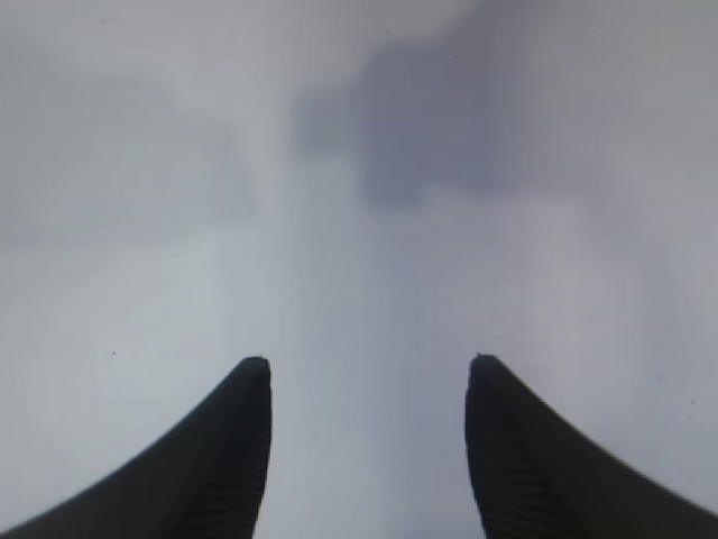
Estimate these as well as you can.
From where the picture was taken, the spot at [384, 19] is about 210 mm away.
The camera sees the spot at [605, 154] at a depth of 228 mm.
In the real scene, the spot at [386, 154] and the spot at [399, 276] are separated by 50 mm, point to point.
Of the spot at [386, 154] and the spot at [81, 508], the one farther from the camera is the spot at [386, 154].
